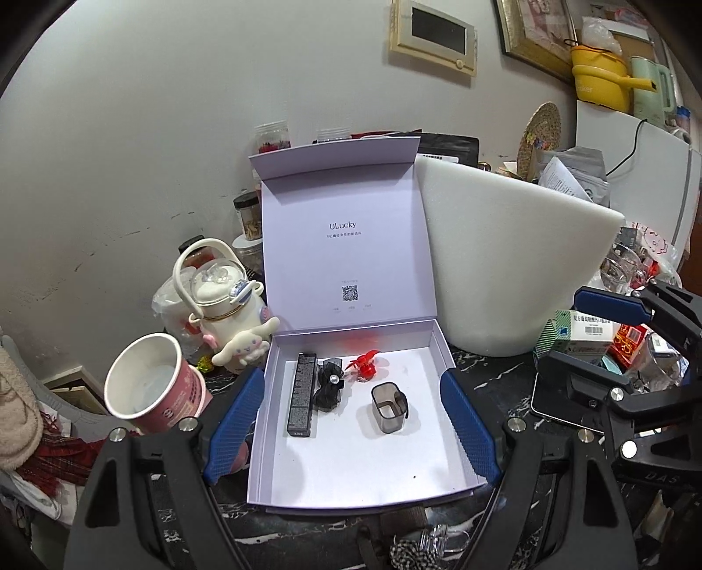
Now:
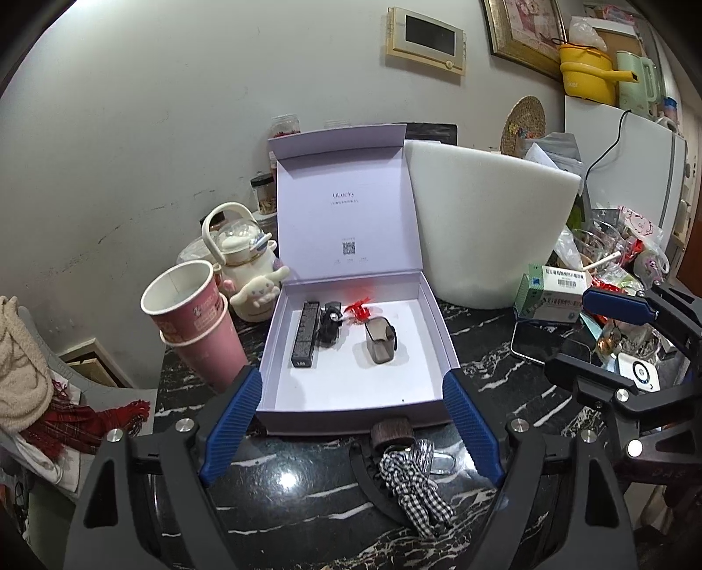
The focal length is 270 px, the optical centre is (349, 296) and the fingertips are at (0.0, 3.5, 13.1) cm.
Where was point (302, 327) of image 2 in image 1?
[298, 388]
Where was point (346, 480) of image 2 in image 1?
[353, 561]
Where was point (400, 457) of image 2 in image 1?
[413, 548]
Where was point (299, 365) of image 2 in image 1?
[296, 434]
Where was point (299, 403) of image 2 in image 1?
[298, 481]
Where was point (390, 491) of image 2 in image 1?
out of view
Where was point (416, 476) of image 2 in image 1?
[428, 567]
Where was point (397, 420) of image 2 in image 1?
[410, 510]
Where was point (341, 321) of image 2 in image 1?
[342, 381]
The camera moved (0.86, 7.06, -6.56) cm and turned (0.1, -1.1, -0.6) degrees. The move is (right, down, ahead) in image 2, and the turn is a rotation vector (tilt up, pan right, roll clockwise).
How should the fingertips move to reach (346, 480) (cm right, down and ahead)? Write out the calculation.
Same point in image 1: (353, 561)
Lens distortion: too large to triangulate
Depth ≈ 23.2 cm
Right of the camera ≈ -0.3 cm
Down from the camera ≈ 19.0 cm
From the fingertips = (right, down, depth) - fingertips = (-0.3, 19.0, 23.2) - (0.0, 3.5, 13.1) = (-0.3, 15.5, 10.1) cm
Would closing now pinch that exact spot? no
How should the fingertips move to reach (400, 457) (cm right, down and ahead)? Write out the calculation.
Same point in image 1: (413, 548)
Lens distortion: too large to triangulate
Depth ≈ 21.8 cm
Right of the camera ≈ 4.8 cm
Down from the camera ≈ 15.2 cm
From the fingertips = (right, down, depth) - fingertips = (4.8, 15.2, 21.8) - (0.0, 3.5, 13.1) = (4.8, 11.7, 8.7) cm
Would closing now pinch that exact spot? no
